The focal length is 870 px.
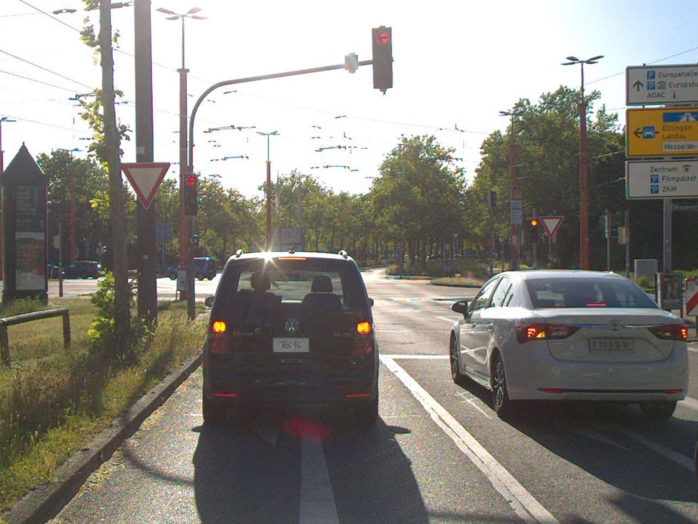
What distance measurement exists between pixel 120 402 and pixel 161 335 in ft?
16.6

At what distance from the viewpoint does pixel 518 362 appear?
8.69 m

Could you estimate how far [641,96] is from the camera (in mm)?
22883

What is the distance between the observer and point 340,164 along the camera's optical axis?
36.4m

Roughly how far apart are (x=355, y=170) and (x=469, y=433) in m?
31.2

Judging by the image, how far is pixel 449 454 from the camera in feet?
23.7

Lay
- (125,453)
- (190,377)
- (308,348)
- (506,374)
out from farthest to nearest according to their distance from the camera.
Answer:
(190,377), (506,374), (308,348), (125,453)

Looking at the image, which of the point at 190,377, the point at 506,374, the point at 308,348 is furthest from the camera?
the point at 190,377

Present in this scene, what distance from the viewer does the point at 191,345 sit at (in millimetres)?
13933

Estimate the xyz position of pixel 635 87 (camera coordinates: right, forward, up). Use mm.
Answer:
(7351, 22880, 4270)

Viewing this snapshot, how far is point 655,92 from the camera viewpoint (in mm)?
22826

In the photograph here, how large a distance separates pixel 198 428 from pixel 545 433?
3.23 m

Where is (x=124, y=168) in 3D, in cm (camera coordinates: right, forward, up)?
(-358, 1373, 143)

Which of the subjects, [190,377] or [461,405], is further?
[190,377]

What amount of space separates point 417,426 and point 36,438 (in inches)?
139

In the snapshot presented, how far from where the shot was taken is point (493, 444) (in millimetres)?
7723

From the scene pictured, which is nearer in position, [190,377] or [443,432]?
[443,432]

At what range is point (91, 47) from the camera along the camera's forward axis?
1216 cm

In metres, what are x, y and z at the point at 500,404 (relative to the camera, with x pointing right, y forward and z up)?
(1.59, 9.27, -1.42)

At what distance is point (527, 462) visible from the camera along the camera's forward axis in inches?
277

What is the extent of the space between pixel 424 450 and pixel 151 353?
6251 millimetres

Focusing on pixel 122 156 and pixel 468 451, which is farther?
pixel 122 156

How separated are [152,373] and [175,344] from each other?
7.46ft
